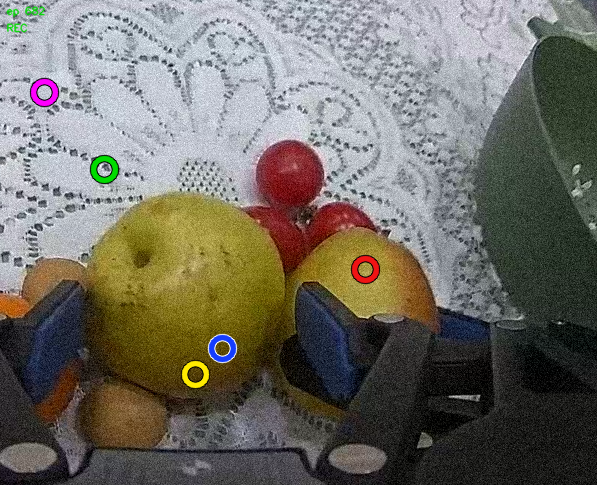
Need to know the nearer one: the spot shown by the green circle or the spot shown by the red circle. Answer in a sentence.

Of the spot shown by the green circle and the spot shown by the red circle, nearest the camera position is the spot shown by the red circle.

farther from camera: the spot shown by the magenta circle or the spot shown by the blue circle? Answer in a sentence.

Depth comparison of the spot shown by the magenta circle and the spot shown by the blue circle: the farther is the spot shown by the magenta circle.

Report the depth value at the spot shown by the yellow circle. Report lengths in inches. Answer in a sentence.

In camera coordinates, the spot shown by the yellow circle has a depth of 6.1 inches.

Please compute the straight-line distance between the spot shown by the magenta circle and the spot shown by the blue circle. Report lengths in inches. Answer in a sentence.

The straight-line distance between the spot shown by the magenta circle and the spot shown by the blue circle is 5.9 inches.

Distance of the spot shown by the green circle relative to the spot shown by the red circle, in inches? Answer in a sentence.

The vector from the spot shown by the red circle to the spot shown by the green circle has a length of 4.5 inches.

